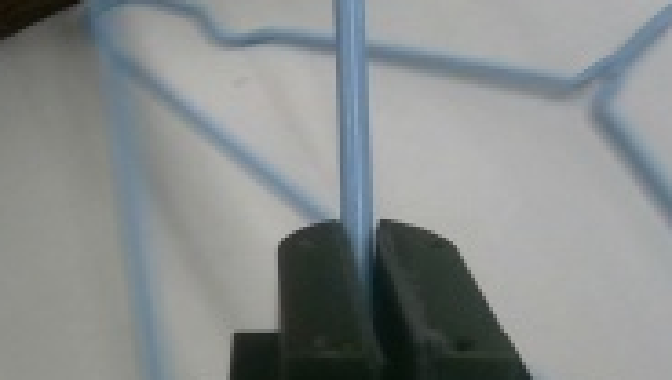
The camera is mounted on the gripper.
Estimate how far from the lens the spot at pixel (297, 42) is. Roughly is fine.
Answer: 34 cm
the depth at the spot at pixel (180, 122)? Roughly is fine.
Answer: 32 cm
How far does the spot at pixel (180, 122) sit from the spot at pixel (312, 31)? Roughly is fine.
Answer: 7 cm
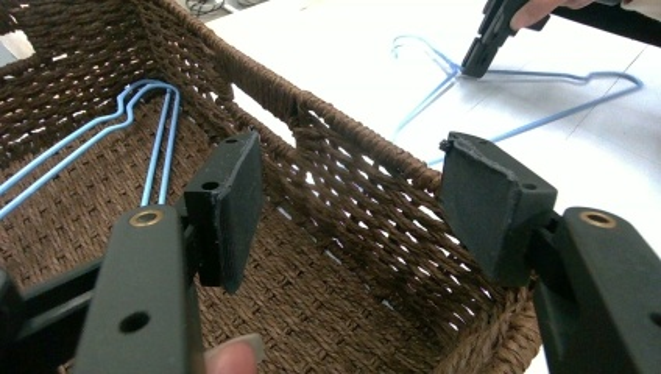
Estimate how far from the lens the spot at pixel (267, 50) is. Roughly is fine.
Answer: 43 cm
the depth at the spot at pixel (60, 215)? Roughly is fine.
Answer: 26 cm
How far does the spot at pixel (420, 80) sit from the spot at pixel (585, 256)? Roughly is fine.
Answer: 37 cm
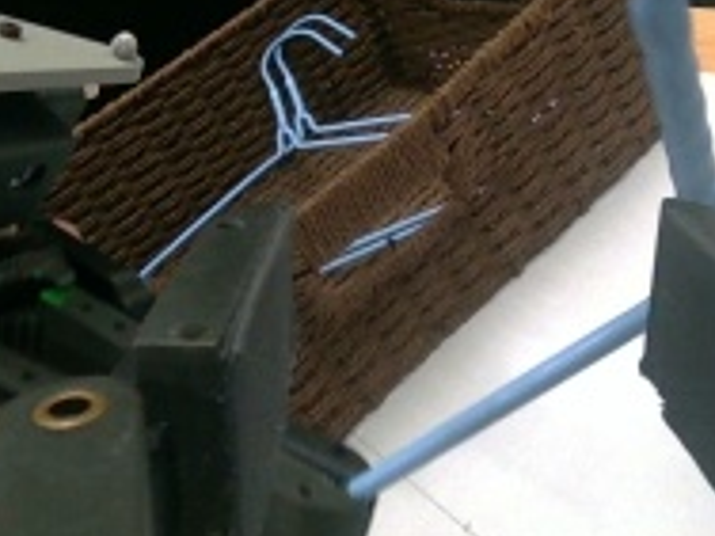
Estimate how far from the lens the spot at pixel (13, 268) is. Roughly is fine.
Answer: 19 cm
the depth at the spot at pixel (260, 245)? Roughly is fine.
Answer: 10 cm
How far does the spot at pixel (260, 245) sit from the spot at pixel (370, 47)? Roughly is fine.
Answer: 54 cm
